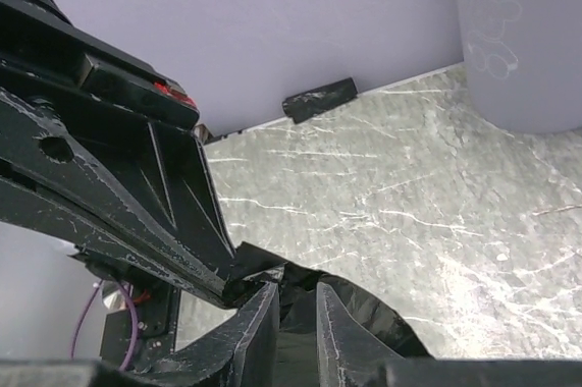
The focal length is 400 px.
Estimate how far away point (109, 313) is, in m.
0.611
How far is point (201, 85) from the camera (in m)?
0.676
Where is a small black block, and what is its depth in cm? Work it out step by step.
Location: (318, 98)
Edges: (285, 113), (356, 89)
Apparent size = √((356 − 285)² + (113 − 89)²) = 75 px
Real size ≈ 12.6 cm
Distance from the camera = focal length × real size ÷ apparent size = 400 × 12.6 ÷ 75 = 67.2 cm
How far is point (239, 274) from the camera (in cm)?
15.3
